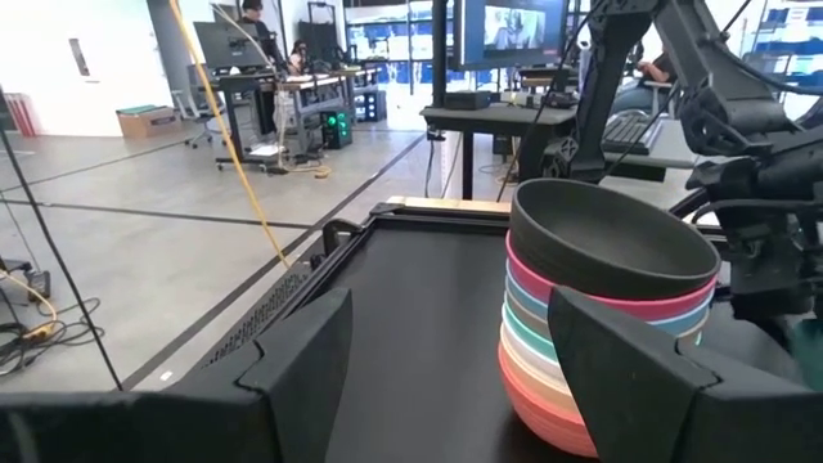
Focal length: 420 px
I need to line up with the black bowl near (605, 241). How far sideways?
A) right 6.2 inches
B) left 6.2 inches
-> A
How much approach distance remains between the fingertips and the black bowl near (605, 241)?
A) 9.8 inches
B) 16.8 inches
-> A
